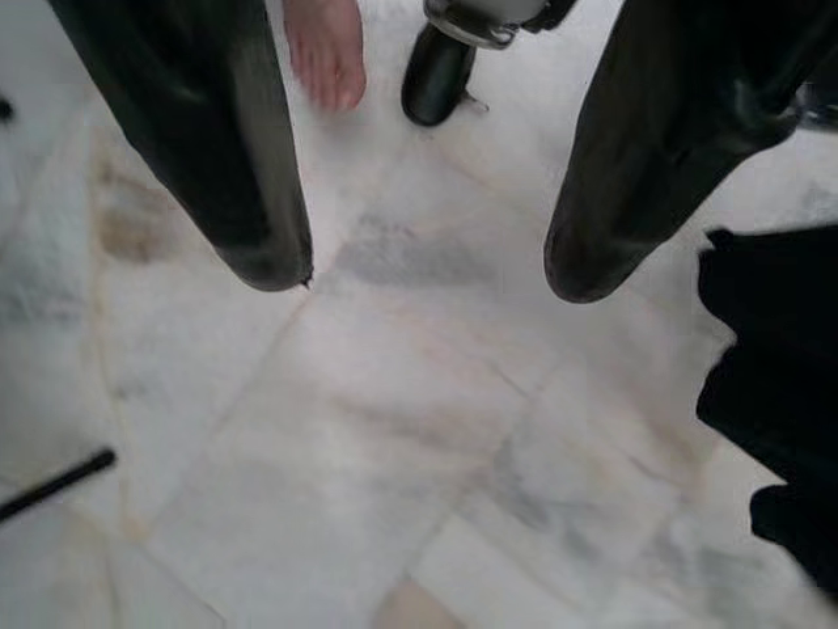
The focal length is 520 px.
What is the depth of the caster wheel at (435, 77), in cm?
59.7
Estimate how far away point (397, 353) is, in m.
0.653
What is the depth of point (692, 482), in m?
0.696
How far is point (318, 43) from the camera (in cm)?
50.3
